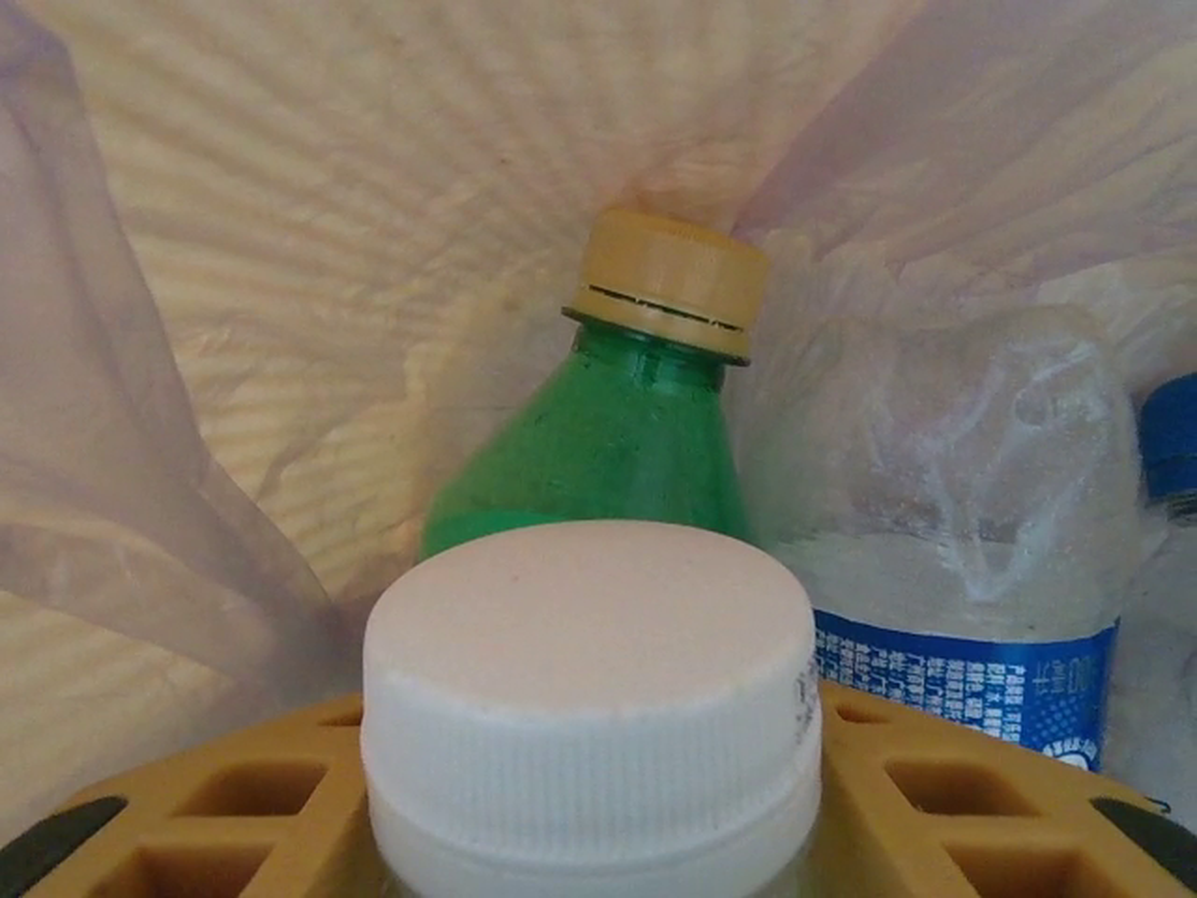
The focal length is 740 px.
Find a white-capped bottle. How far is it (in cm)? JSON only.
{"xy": [591, 724], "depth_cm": 5.1}
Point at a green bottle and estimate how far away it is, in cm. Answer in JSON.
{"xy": [621, 438], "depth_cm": 11.4}
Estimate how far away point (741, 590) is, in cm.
6.8
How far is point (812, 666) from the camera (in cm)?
6.3
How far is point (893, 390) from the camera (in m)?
0.121
